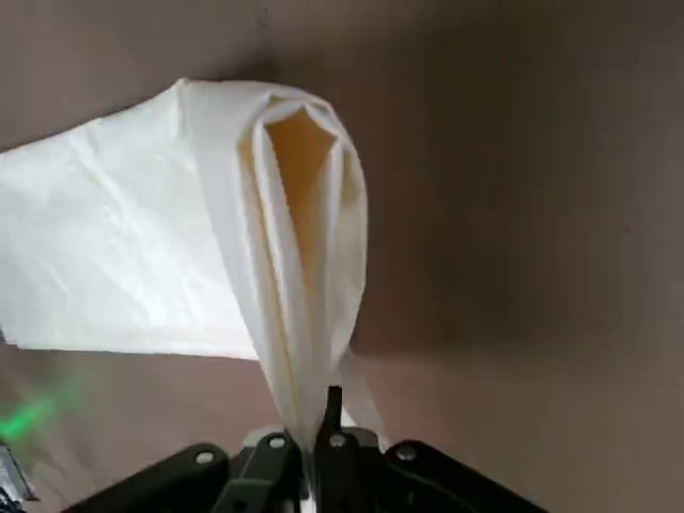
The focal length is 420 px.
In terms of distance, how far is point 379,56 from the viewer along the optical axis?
0.26 m

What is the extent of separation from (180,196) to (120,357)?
0.27 metres

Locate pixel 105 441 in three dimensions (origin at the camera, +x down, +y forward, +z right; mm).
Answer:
(276, 617, -358)

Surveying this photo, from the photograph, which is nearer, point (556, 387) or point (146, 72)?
point (556, 387)

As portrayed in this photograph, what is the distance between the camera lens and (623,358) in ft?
0.90

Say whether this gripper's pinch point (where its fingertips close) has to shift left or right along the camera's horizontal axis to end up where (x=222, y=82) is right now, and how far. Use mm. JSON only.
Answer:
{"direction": "left", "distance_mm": 79}

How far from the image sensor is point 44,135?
1.304ft

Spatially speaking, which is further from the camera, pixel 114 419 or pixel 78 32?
pixel 114 419

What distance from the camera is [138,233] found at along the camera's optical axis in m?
0.38

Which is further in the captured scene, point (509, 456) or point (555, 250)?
point (509, 456)

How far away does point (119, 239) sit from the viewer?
0.40 meters

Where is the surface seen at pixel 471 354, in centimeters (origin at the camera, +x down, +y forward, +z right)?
(7.3, 31.6, 9.8)

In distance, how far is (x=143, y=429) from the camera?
21.86 inches

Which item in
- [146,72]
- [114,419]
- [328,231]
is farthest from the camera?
[114,419]

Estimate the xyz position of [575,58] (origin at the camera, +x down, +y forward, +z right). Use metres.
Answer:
(-0.107, 0.219, 0.124)

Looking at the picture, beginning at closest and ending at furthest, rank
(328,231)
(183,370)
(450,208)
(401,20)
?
(328,231)
(401,20)
(450,208)
(183,370)

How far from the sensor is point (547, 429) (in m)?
0.32

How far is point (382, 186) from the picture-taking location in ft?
0.94

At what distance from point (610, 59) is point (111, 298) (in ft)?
1.55

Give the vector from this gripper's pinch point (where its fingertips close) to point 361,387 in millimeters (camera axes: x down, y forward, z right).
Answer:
(61, 216, 25)

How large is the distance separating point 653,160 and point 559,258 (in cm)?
7.3

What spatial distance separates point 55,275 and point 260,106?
0.44m

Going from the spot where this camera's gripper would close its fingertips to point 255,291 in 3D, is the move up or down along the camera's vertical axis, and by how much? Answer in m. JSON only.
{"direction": "up", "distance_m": 0.044}

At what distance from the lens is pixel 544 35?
219 millimetres

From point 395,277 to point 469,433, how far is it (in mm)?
153

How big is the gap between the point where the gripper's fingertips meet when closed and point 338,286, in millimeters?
44

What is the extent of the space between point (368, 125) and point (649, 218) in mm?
177
